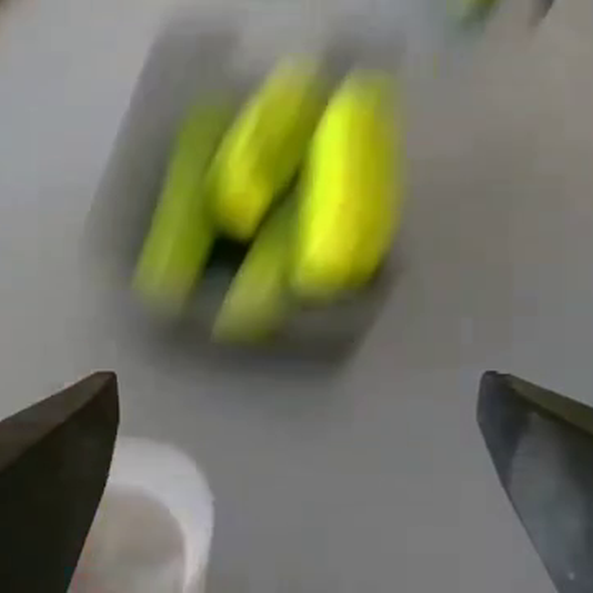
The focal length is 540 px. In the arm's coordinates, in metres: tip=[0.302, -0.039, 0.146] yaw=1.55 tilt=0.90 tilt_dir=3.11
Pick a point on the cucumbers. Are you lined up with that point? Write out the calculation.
Cucumbers: pixel (259, 284)
Where the gripper would land, going straight down: (269, 525)
Offset right in the picture ≈ -0.006 m
Offset up in the picture ≈ 0.098 m
Picture right, in the arm's axes = (cos(yaw), sin(yaw)) = (cos(1.55), sin(1.55)) = (0.021, 1.000)
Picture up, in the arm's axes = (-sin(yaw), cos(yaw)) = (-1.000, 0.021)
Move = offset right · picture right + offset up · picture up = -0.006 · (0.021, 1.000) + 0.098 · (-1.000, 0.021) = (-0.098, -0.004) m
Goal = tip + move = (0.302, -0.039) + (-0.098, -0.004) = (0.204, -0.043) m
Distance to move = √((-0.098)² + (-0.004)²) = 0.098 m
Lined up (within 0.02 m)? 0.098 ≥ 0.02, so no
